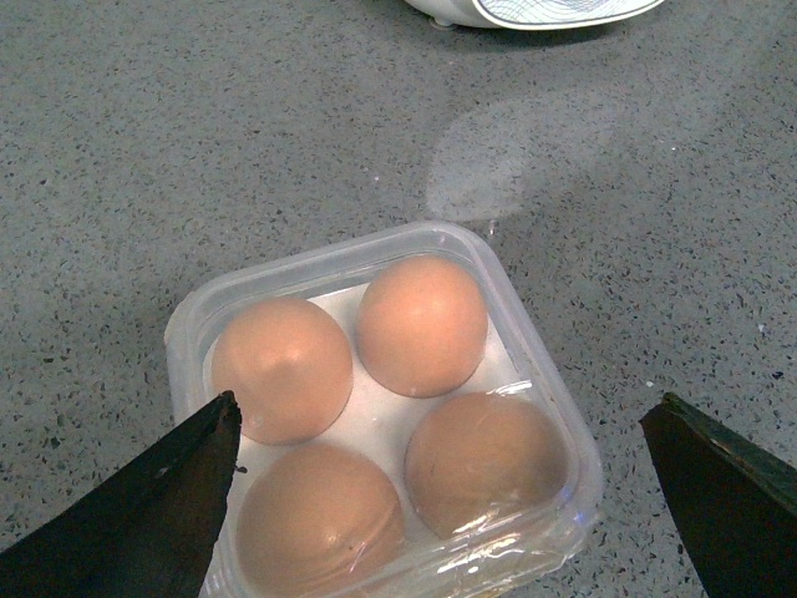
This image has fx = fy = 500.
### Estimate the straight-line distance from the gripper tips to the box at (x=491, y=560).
50 millimetres

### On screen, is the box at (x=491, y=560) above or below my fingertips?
below

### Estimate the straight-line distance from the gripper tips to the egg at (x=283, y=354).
47 millimetres

